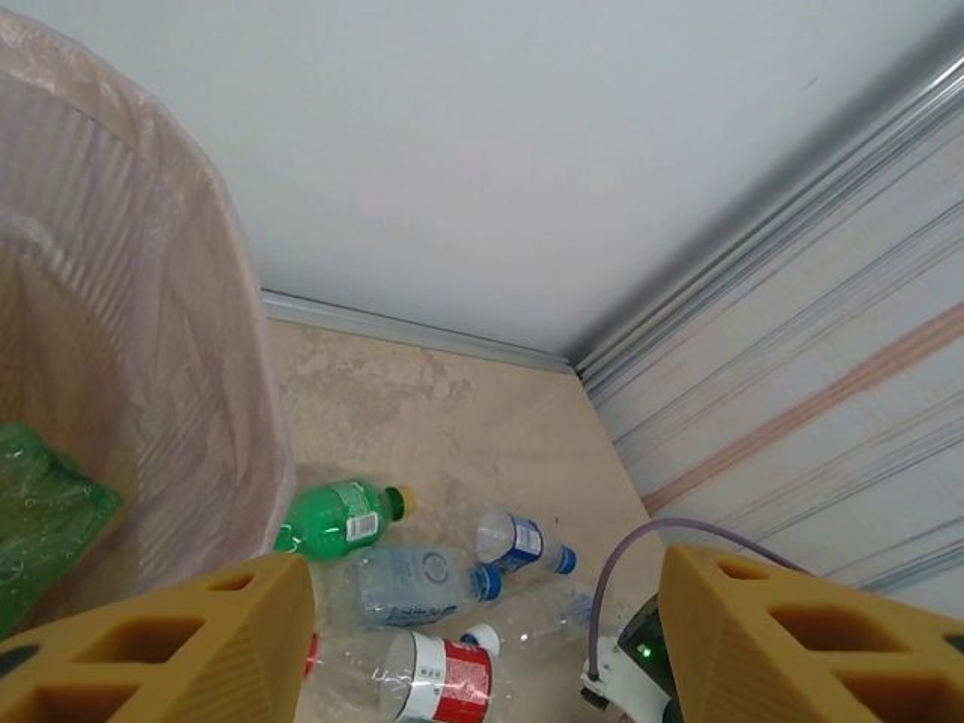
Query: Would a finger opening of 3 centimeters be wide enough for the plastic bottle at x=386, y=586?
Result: no
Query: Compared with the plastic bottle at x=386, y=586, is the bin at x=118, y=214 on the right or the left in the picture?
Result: left
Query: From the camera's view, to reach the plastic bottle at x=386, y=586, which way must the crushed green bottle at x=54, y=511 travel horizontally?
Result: right
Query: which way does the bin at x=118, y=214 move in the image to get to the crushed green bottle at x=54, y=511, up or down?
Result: down
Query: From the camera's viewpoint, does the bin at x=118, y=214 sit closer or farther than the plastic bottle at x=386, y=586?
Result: closer
